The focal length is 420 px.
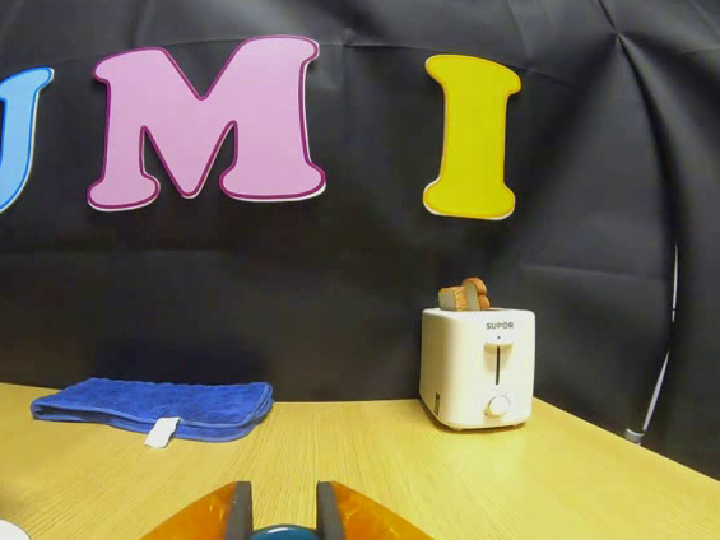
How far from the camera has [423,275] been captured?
67.6cm

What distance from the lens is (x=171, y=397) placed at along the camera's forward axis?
1.868 ft

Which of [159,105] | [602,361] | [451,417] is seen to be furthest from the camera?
[602,361]

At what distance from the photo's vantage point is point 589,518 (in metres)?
0.238

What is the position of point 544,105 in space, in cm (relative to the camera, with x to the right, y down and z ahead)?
(33.2, -32.6, 60.8)

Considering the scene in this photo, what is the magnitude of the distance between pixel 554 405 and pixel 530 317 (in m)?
0.280

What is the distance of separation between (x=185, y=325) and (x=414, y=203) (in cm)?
44.1

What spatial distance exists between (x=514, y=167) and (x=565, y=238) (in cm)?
15.4

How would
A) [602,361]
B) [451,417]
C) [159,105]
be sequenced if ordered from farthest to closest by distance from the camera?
[602,361], [159,105], [451,417]

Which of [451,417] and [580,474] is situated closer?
[580,474]

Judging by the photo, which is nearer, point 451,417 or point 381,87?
point 451,417

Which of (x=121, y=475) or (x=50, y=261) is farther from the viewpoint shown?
(x=50, y=261)

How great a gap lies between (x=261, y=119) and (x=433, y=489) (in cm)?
60.8

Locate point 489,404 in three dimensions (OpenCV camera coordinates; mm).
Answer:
(168, 182, 467)

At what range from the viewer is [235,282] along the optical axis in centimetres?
63.1

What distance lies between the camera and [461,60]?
0.589 m

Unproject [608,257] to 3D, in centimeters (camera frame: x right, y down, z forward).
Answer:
(42.9, -3.5, 61.0)

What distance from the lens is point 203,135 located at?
22.88 inches

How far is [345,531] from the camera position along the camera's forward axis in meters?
0.095

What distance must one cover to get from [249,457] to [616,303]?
63.2 cm

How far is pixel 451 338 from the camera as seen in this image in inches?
20.20

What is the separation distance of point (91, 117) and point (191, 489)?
2.181ft

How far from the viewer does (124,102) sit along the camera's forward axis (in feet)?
1.798
